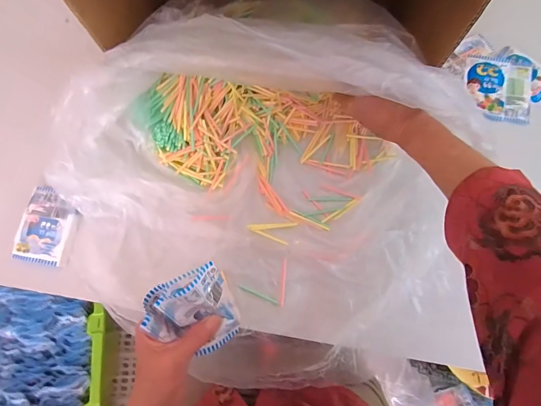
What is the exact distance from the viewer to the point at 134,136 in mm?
451

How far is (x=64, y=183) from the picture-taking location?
1.425ft

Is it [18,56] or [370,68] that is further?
[18,56]

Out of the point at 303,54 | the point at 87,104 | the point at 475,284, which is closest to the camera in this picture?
the point at 475,284

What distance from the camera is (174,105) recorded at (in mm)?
465

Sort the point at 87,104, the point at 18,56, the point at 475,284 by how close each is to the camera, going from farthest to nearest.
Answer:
the point at 18,56, the point at 87,104, the point at 475,284

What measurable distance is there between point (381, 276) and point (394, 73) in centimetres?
25.6

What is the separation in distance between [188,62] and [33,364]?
0.626 meters

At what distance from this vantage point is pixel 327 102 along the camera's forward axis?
0.516 meters

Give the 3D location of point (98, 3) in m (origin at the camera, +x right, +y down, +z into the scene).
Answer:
(-0.211, -0.245, 0.399)

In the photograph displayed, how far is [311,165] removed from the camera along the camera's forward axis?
0.489 m

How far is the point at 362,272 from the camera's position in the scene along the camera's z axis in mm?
446

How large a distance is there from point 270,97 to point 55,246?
14.40 inches

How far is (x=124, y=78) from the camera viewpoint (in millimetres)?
390

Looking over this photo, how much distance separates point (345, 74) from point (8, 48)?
1487mm

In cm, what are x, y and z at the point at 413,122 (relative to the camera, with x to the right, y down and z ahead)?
(17.2, -9.7, 39.2)

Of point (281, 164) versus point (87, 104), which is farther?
point (281, 164)

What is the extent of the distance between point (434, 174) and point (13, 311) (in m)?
0.764

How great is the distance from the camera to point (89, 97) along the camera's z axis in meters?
0.409

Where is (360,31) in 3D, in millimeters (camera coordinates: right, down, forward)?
(102, -196, 371)

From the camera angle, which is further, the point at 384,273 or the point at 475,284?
the point at 384,273

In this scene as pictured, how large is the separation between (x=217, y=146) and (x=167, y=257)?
171mm

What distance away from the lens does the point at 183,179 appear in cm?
47.8
